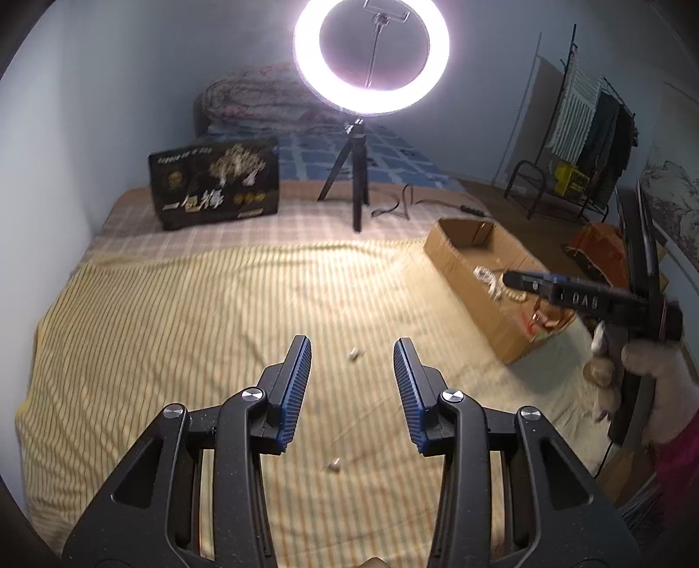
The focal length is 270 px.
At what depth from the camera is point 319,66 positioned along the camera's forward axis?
0.317 metres

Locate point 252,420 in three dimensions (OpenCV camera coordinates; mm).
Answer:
(-29, 43, 69)

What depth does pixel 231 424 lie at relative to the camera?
0.062m

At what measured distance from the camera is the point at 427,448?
0.206 feet

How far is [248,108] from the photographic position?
0.909 m

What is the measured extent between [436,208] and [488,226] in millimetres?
171

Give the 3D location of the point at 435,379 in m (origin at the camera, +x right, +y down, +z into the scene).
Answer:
(0.030, 0.036, 0.087)

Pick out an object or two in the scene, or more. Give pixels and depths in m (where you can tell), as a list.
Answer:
- yellow striped cloth [197, 332]: 0.275 m
- tripod [358, 184]: 0.468 m
- clothes rack [586, 131]
- black printed box [214, 184]: 0.403 m

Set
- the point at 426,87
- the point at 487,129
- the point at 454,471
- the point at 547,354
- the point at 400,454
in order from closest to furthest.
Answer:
the point at 454,471 < the point at 400,454 < the point at 547,354 < the point at 426,87 < the point at 487,129

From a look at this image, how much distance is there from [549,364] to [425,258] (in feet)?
0.918

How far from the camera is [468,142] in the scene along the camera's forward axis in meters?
1.742

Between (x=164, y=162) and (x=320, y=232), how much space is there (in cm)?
30.5

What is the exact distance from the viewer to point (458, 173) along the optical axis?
1925 millimetres

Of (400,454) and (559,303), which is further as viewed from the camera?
(400,454)

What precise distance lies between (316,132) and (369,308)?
101.3 centimetres

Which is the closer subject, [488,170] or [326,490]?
[326,490]

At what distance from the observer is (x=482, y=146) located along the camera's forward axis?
176.9 cm

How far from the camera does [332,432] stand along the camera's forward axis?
22.7cm
